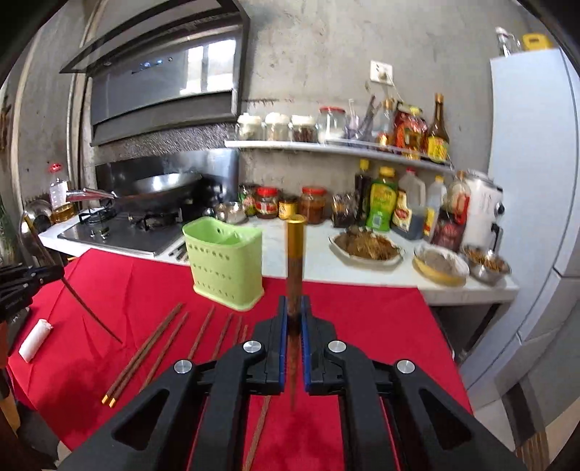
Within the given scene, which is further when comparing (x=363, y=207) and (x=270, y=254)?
(x=363, y=207)

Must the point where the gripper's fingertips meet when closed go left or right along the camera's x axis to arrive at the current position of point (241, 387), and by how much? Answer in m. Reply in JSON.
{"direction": "left", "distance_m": 0.017}

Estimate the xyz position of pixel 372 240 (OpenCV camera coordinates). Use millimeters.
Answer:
(236, -20, 630)

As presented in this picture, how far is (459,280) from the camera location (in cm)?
47.2

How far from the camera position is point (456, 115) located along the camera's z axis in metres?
0.60

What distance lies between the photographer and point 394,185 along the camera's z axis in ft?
2.40

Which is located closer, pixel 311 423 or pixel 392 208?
pixel 311 423

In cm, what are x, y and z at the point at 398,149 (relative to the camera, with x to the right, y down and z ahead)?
(34.8, -32.3, 62.2)

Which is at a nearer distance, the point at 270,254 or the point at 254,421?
the point at 254,421

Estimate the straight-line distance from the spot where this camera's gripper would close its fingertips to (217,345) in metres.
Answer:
0.25

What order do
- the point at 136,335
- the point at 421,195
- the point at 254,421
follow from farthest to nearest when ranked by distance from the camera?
the point at 421,195, the point at 136,335, the point at 254,421

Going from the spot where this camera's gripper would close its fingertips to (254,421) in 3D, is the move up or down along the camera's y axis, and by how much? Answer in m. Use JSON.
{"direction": "down", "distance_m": 0.178}

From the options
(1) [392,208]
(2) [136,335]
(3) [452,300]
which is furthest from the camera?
(1) [392,208]

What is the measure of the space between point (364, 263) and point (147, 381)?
536 mm

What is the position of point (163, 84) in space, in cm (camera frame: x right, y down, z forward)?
(-53.2, -67.1, 61.3)

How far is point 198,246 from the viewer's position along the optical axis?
0.37m

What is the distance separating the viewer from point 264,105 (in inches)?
27.73

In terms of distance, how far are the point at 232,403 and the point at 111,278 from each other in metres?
0.57

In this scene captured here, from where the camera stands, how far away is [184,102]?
2.211ft

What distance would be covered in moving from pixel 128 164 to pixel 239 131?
66.2cm

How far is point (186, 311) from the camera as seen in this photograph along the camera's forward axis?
0.38 metres

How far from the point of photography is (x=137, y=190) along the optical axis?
0.74 m

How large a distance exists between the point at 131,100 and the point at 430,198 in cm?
133.2

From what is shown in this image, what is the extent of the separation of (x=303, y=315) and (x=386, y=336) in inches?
12.45

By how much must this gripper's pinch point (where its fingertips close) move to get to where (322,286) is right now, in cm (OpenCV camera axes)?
(6.4, 4.7, 34.6)

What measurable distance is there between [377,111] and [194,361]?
826 mm

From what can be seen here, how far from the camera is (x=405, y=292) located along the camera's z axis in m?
0.46
